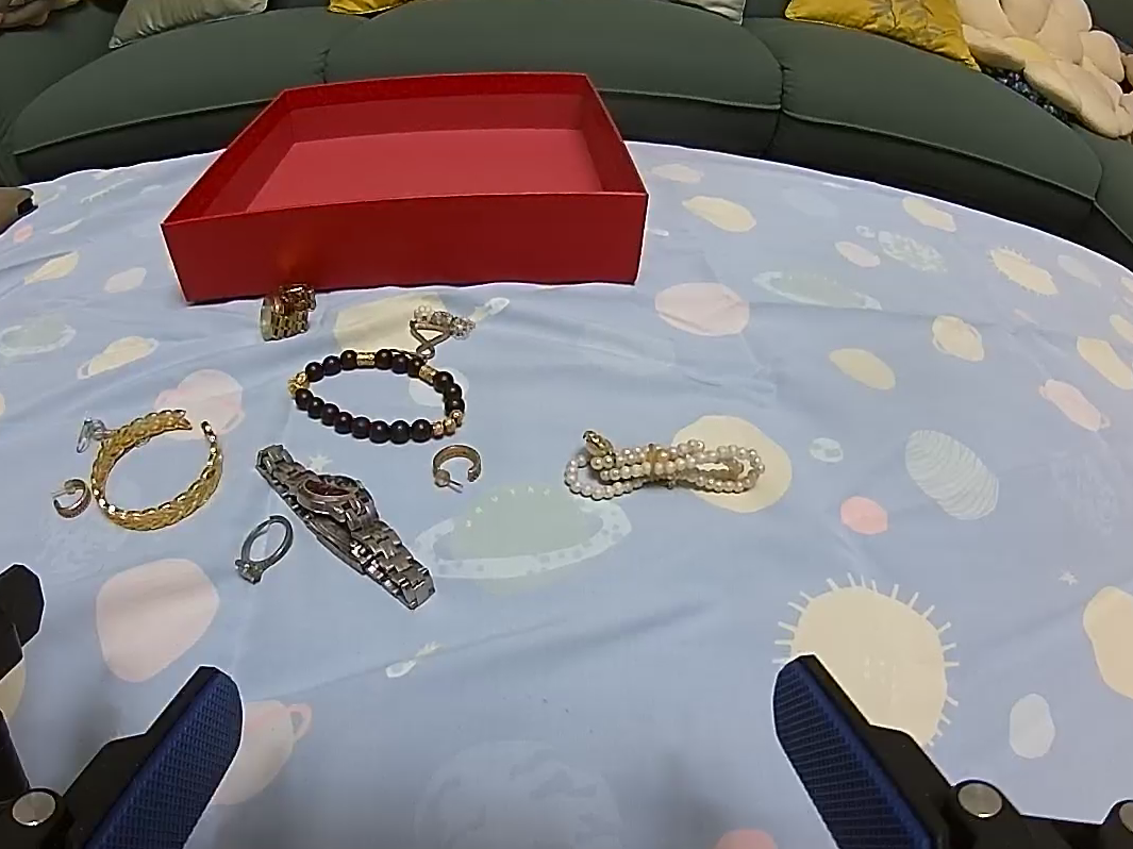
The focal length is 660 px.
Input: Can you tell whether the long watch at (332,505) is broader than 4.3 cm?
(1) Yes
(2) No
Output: (2) No
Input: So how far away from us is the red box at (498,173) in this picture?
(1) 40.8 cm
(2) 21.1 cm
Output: (1) 40.8 cm
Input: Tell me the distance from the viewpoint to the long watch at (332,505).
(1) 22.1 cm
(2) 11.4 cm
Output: (1) 22.1 cm
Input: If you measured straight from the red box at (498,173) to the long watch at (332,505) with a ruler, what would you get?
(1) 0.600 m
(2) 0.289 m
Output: (2) 0.289 m
